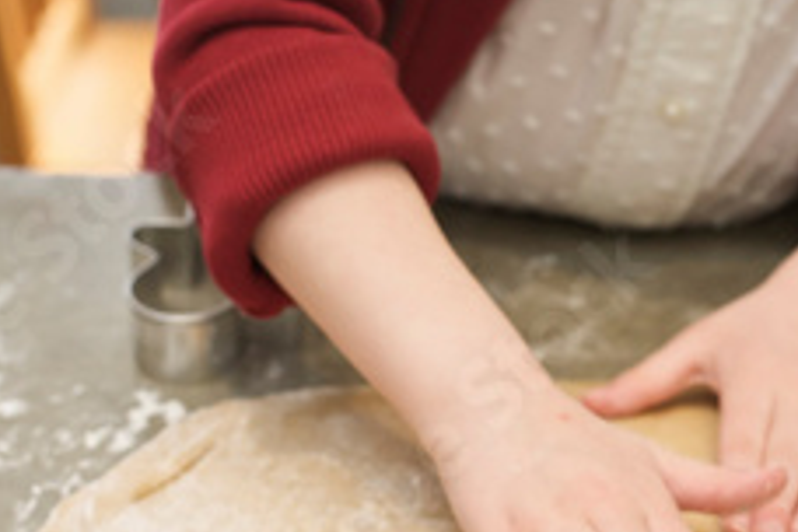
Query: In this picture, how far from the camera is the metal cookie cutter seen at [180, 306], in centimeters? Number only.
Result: 95.6
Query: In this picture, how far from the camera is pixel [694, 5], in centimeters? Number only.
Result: 94.2
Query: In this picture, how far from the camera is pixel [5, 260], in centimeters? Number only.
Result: 98.7
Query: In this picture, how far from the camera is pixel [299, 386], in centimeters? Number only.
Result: 93.6
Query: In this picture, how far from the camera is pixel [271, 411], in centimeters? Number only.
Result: 91.0
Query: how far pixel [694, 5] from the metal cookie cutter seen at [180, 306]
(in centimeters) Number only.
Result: 22.7
